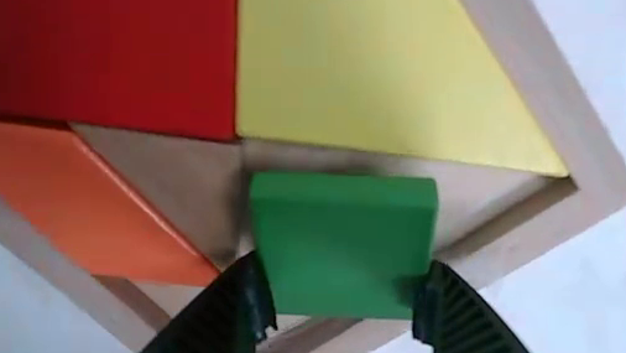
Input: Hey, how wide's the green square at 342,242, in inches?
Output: around 1.5 in
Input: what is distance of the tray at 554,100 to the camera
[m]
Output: around 0.116 m
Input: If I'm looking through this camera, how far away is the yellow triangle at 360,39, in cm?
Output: around 11.2 cm
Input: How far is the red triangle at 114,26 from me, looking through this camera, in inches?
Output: around 4.3 in
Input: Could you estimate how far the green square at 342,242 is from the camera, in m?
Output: around 0.120 m
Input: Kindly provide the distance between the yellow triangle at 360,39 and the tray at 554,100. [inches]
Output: around 1.7 in
